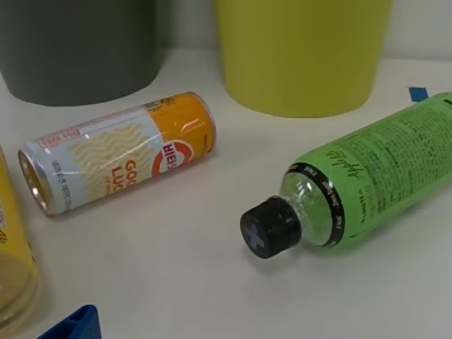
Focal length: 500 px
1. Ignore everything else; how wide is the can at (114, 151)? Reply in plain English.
It's about 5.3 centimetres across.
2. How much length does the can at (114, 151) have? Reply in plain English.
My estimate is 13.6 centimetres.
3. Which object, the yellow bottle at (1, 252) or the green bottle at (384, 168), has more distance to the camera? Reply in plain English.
That's the green bottle.
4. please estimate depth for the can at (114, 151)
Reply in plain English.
Somewhere near 34.3 centimetres.
